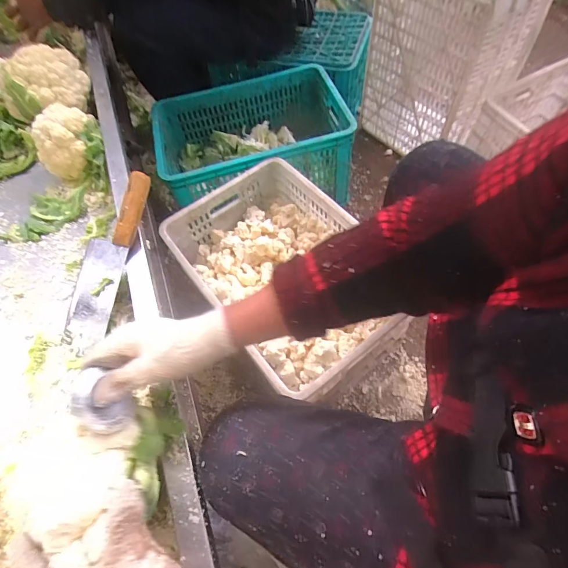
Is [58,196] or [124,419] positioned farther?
[58,196]

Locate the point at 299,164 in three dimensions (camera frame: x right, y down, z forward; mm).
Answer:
(43, -332, 1016)

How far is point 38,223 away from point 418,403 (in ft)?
2.88

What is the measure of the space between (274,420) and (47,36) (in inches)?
48.05

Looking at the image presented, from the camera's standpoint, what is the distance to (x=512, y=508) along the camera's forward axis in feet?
0.67

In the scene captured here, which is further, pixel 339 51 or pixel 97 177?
pixel 339 51

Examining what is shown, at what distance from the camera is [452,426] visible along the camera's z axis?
0.28 m

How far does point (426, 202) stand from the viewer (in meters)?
0.33

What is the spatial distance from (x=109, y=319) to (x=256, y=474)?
13.19 inches

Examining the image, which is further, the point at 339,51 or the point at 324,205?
the point at 339,51

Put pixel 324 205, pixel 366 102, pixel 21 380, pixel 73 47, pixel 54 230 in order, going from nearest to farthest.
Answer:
pixel 21 380, pixel 54 230, pixel 324 205, pixel 73 47, pixel 366 102

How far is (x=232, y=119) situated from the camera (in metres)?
1.18

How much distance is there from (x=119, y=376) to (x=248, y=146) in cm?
90.6

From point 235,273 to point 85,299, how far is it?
0.35 meters

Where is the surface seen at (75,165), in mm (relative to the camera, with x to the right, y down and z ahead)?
(-406, -230, 711)

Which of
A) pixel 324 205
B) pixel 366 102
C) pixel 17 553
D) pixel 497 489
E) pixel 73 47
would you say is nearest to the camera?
pixel 497 489

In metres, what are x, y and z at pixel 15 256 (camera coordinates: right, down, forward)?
(-0.495, -0.051, 0.673)

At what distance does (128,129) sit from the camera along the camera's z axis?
1.21 m

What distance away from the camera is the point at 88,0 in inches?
39.44

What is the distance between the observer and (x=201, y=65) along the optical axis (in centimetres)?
115.7

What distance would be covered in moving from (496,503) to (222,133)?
1.17m

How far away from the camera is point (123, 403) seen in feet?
1.22

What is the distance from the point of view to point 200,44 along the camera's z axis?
3.442ft
